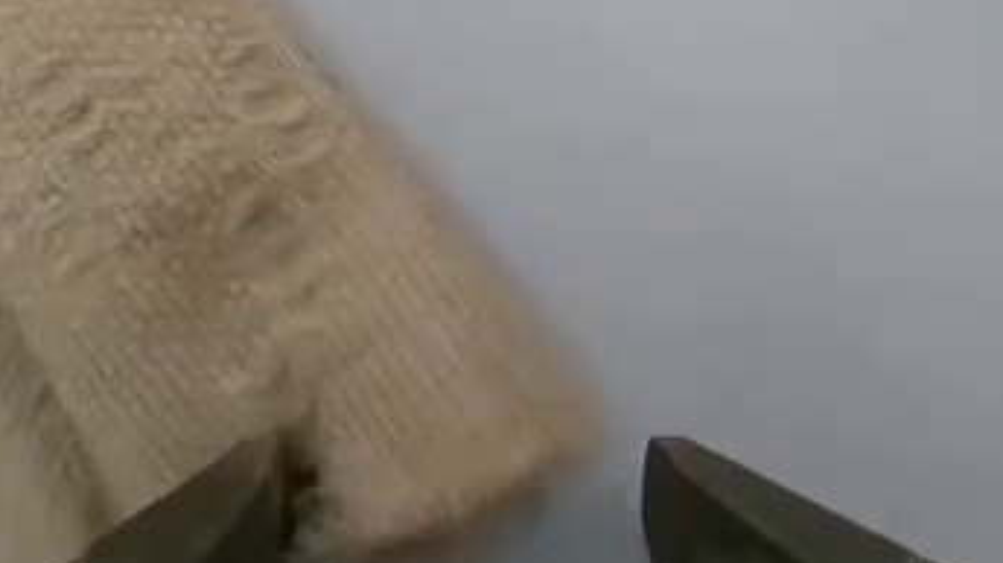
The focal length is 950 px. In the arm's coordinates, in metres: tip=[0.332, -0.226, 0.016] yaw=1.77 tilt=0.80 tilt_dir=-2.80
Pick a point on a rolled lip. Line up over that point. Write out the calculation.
Rolled lip: pixel (400, 418)
Where the gripper would land: (465, 485)
Error right in the picture: about -0.007 m
Error up in the picture: about 0.007 m
Picture right, in the arm's axes = (cos(yaw), sin(yaw)) = (cos(1.77), sin(1.77)) = (-0.198, 0.980)
Picture up, in the arm's axes = (-sin(yaw), cos(yaw)) = (-0.980, -0.198)
Move = error right * picture right + error up * picture up = -0.007 * (-0.198, 0.980) + 0.007 * (-0.980, -0.198) = (-0.005, -0.008) m
New position = tip + move = (0.332, -0.226) + (-0.005, -0.008) = (0.327, -0.234) m
Length of the move = sqrt((-0.005)^2 + (-0.008)^2) = 0.009 m
Already lined up (within 0.02 m)? 0.009 < 0.02, so yes
